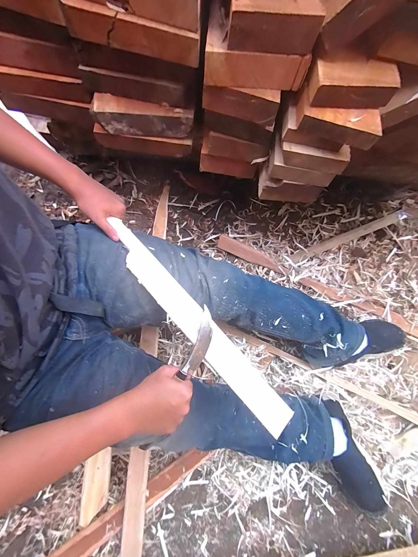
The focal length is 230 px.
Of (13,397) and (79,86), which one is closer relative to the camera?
(13,397)

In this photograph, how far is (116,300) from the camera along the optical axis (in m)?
0.44

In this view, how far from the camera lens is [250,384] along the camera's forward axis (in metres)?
0.39

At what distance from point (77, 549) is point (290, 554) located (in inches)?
18.19

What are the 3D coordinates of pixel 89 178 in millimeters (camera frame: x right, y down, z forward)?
(-229, -191, 438)

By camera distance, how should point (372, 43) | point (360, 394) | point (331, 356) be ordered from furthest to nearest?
point (360, 394) → point (331, 356) → point (372, 43)

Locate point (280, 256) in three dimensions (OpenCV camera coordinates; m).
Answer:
(0.219, -0.069, 0.711)

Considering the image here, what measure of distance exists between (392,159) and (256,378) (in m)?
0.67

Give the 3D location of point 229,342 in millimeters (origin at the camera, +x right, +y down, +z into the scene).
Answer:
(36, 114, 413)

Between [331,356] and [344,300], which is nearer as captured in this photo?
[331,356]

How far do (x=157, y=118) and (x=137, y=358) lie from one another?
48.1 cm

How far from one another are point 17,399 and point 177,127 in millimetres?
559

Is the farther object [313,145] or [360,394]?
[360,394]

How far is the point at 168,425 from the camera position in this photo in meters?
0.35

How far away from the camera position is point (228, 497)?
22.81 inches

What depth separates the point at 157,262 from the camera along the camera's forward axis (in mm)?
450

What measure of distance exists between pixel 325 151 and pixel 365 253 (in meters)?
0.47

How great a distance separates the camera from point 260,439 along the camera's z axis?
1.736 ft

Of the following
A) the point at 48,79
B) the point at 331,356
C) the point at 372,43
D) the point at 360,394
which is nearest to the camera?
the point at 372,43

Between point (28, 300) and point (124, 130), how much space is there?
37.8 cm

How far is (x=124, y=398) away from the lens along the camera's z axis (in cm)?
33.9

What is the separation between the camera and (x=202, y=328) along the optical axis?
0.40 meters

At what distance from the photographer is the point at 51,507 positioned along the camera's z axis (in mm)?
556
